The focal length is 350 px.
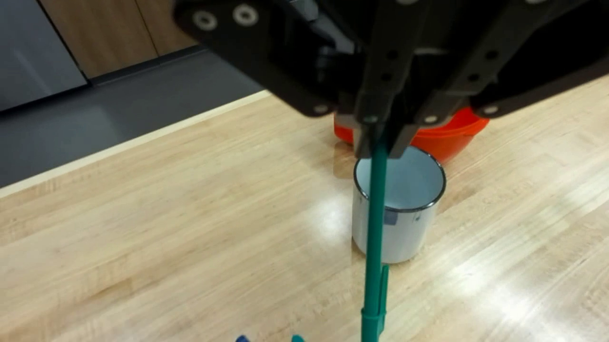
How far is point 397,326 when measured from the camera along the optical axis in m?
0.31

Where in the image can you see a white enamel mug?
(409, 232)

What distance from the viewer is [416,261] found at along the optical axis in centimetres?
35.3

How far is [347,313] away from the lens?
32.1cm

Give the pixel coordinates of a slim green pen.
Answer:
(375, 228)
